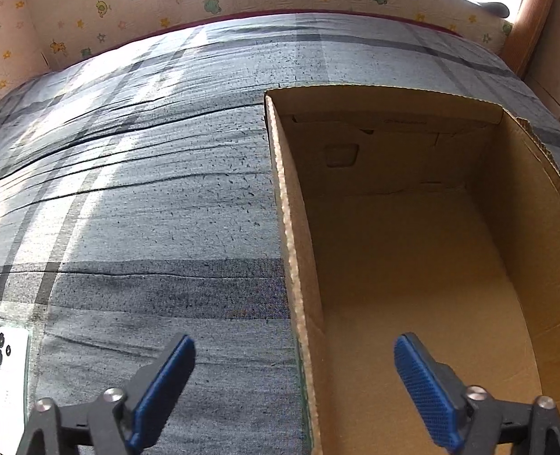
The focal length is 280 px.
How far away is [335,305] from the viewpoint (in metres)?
0.200

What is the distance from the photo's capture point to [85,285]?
0.742ft

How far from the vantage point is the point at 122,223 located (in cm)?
26.8

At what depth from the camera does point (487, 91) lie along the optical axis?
427 mm

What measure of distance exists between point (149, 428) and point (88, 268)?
241mm

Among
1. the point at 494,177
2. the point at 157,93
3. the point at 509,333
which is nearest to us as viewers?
the point at 509,333

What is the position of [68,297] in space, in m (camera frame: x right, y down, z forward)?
(-0.220, 0.063, 0.217)

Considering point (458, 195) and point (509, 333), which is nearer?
point (509, 333)

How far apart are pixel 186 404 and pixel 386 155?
0.254 meters

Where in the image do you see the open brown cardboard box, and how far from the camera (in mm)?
[292,238], 105 mm

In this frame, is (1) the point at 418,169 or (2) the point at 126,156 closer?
(1) the point at 418,169

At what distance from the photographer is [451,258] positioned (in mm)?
215

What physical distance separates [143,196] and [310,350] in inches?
10.81

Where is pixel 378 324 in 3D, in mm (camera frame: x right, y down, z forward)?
(74, 72, 189)

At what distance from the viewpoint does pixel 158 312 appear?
0.206 meters

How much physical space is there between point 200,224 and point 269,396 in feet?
0.542

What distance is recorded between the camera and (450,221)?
0.779 feet

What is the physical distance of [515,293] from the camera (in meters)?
0.188
